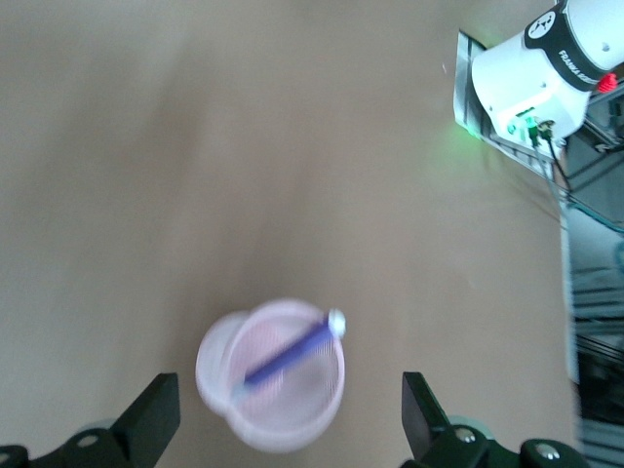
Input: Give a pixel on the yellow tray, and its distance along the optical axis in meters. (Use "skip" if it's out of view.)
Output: skip
Input: How long would a straight line from the point at x=534, y=26 to the translucent pale-pink plastic cup seen at x=284, y=410 be? (Use "skip" if it's out of view.)
Output: 0.566 meters
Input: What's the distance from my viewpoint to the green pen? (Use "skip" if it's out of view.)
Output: skip
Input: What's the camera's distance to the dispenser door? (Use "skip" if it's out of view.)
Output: skip
